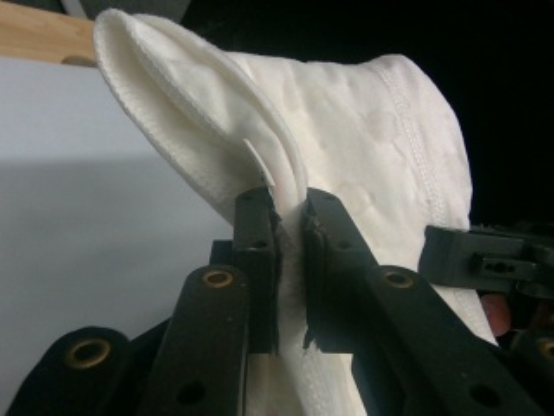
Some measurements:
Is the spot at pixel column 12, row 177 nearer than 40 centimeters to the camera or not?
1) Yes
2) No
1
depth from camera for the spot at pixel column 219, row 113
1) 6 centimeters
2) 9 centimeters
2
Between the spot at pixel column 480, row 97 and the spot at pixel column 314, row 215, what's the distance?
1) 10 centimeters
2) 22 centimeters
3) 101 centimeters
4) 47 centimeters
3
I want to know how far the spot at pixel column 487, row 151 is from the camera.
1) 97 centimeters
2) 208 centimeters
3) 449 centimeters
1
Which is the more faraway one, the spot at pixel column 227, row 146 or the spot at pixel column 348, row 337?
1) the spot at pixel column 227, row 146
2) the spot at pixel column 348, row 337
1
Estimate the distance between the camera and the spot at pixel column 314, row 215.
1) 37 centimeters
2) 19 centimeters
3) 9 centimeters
3
